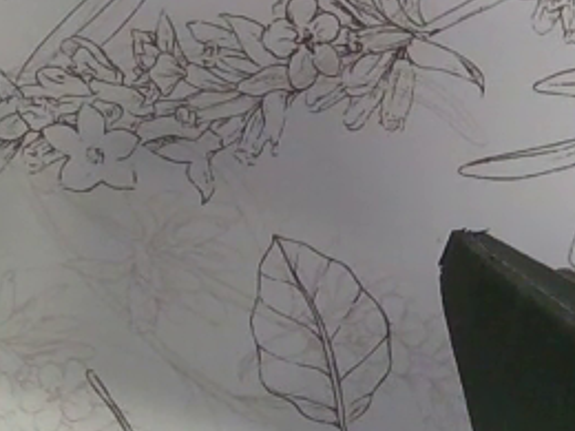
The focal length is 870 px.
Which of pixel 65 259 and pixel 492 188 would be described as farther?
pixel 492 188

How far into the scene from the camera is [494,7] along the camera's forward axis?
0.718 feet

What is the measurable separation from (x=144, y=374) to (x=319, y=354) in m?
0.041

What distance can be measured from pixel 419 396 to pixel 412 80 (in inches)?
2.99

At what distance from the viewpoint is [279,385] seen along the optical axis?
0.675ft

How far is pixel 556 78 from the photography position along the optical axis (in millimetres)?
223

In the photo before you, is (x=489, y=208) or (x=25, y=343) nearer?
(x=25, y=343)

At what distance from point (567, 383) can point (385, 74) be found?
11.9 centimetres

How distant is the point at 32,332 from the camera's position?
192 mm

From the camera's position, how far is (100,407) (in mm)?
196

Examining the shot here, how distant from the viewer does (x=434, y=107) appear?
21.5cm

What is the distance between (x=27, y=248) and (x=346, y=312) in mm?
75

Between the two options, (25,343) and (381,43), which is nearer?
(25,343)

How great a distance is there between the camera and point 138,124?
197 millimetres

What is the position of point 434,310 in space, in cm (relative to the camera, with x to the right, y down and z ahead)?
(3.5, 2.2, 21.5)

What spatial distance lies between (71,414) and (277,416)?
4.7 cm

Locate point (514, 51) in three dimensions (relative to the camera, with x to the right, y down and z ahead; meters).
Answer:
(0.056, -0.041, 0.220)

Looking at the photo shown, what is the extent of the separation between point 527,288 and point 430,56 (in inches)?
4.24

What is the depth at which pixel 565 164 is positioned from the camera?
22.4 centimetres

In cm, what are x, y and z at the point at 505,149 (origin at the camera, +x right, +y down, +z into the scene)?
(5.3, -1.7, 22.0)

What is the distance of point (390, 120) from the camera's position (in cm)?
21.2
